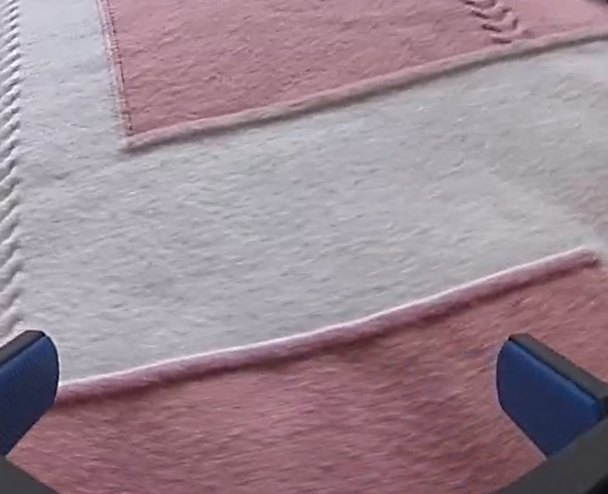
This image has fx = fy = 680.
1. Does the surface at 549,481 appear closer to the camera than the surface at 386,52 in this picture? (yes/no)
yes
2. How far is it from the surface at 49,106 over to the surface at 549,481? [millimetres] Leave out the unit.
253
3. Estimate how far the surface at 386,52 lies from the surface at 603,33 in the physical scene. [millimetres] Leave out the unit.
107
4. which is deeper the surface at 603,33 or the surface at 140,483
surface at 603,33
5. Need to know if the surface at 483,365 is further from the camera than the surface at 49,106. (yes/no)
no
